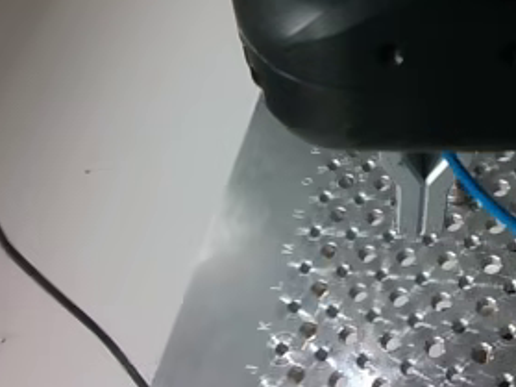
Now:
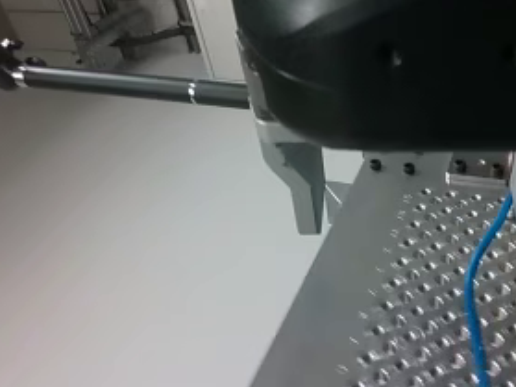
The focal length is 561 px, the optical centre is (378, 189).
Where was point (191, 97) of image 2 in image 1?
out of view
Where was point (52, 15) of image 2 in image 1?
out of view
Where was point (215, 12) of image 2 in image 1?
out of view
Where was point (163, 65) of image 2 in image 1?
out of view
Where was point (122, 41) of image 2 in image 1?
out of view
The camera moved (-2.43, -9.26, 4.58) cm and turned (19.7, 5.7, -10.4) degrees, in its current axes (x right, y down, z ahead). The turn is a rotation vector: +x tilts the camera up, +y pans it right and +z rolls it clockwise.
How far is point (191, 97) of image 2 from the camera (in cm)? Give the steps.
Same point in image 1: out of view, so can't triangulate
Depth ≈ 67.7 cm
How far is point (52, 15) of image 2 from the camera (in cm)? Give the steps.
Same point in image 1: out of view, so can't triangulate
Depth ≈ 235.0 cm
